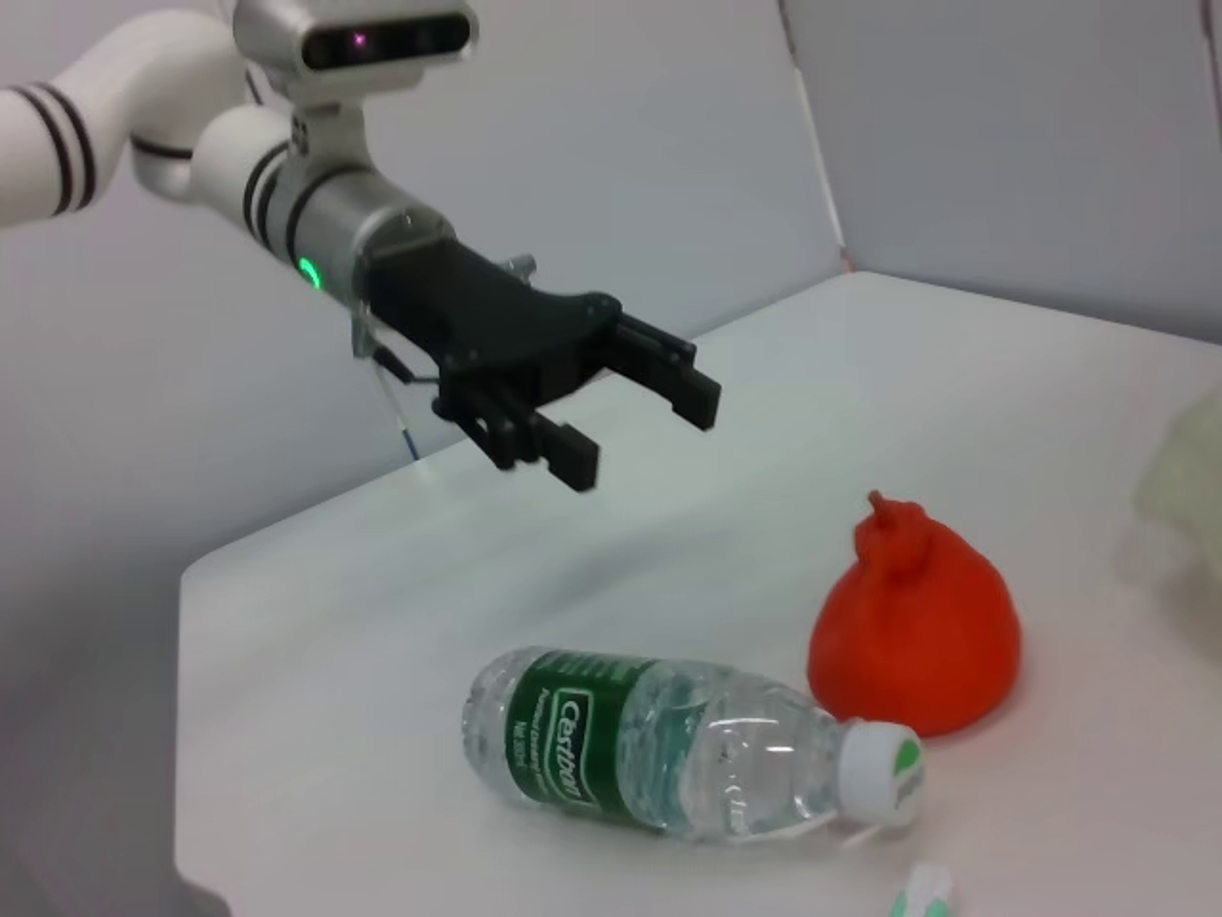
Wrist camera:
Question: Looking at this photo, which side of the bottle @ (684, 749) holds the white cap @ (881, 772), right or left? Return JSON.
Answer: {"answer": "right"}

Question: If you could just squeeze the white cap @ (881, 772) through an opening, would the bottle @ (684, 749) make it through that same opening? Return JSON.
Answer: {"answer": "no"}

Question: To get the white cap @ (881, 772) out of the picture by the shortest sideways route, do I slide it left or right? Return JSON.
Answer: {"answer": "right"}

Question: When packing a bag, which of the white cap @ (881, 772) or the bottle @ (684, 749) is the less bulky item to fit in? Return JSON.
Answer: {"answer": "the white cap"}

